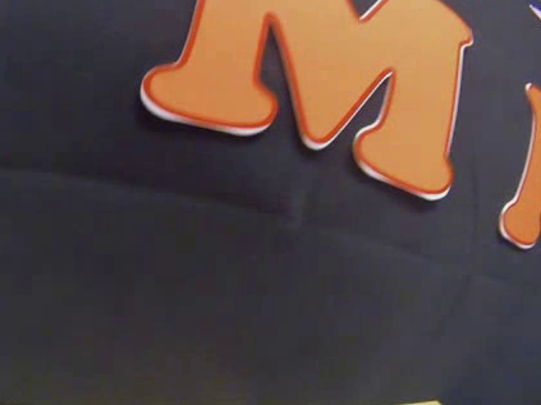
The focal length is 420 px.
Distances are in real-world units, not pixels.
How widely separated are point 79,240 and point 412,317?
1.514 ft

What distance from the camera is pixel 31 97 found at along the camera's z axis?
0.933 feet

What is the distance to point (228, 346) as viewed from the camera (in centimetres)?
45.1

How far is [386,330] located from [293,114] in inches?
13.89

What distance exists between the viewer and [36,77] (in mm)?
281

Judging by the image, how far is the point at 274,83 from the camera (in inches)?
14.29

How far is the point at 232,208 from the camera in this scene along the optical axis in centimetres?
39.5

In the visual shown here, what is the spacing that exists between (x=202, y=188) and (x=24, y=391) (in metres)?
0.338

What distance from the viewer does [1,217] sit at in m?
0.305

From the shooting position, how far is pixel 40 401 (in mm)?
372

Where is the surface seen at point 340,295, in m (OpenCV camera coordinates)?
(0.092, 0.121, 0.499)

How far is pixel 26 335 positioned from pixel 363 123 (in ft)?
1.441

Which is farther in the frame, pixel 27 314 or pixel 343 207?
pixel 343 207

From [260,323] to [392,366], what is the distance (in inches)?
10.83

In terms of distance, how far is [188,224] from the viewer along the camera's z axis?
383 millimetres

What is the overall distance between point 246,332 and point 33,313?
24.3 centimetres

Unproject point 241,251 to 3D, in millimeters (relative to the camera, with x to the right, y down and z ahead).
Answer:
(-31, 56, 415)

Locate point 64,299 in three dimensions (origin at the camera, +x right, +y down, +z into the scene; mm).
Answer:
(-202, 107, 355)

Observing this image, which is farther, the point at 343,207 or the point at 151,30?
the point at 343,207

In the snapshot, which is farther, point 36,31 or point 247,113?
point 247,113

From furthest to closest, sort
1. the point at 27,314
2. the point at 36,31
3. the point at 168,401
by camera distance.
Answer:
the point at 168,401, the point at 27,314, the point at 36,31

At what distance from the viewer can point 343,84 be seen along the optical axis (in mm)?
388

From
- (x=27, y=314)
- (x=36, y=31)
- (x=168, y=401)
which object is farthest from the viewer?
(x=168, y=401)
